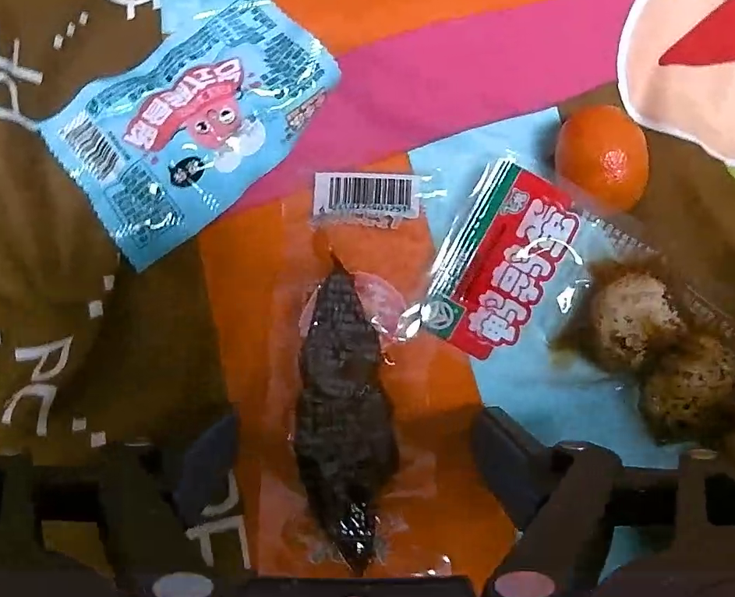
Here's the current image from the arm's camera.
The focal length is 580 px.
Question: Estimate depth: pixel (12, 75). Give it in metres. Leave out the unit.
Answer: 0.149

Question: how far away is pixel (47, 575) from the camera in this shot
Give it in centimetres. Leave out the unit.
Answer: 5.7

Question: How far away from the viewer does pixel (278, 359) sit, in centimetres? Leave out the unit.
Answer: 16.5

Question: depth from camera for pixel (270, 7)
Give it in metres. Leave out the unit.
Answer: 0.180

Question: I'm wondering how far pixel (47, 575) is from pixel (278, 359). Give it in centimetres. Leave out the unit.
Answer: 11.1

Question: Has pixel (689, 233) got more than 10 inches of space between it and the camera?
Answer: No.

